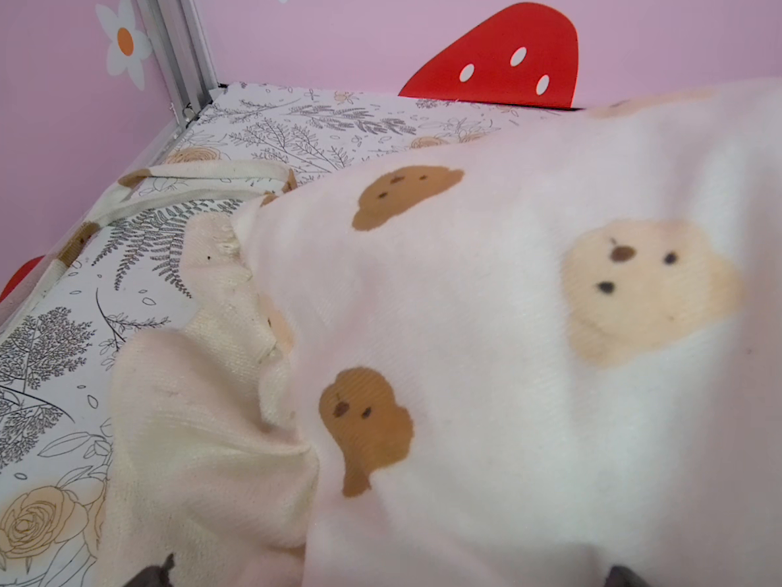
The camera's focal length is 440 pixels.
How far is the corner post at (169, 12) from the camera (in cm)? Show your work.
True size ≈ 4.3 cm
Endpoints: (144, 21), (195, 4)
Size in the image = √((195 - 144)² + (21 - 4)²) = 54 px
Distance = focal length · true size / size in the image = 440 · 4.3 / 54 = 35.0 cm
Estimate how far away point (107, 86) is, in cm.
34.2
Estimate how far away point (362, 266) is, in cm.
14.0
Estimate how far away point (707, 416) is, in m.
0.088
